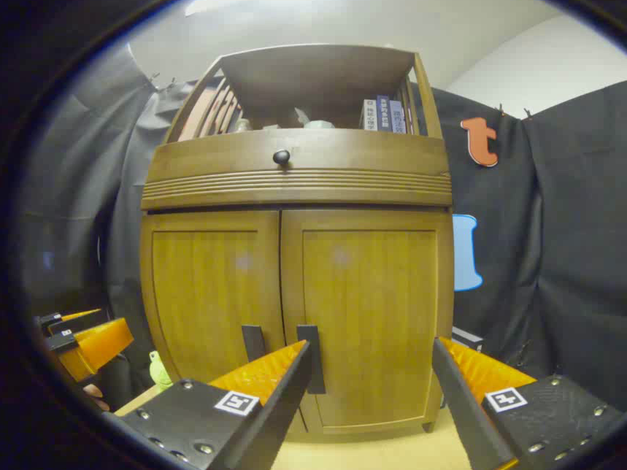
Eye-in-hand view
cabinet visible: yes
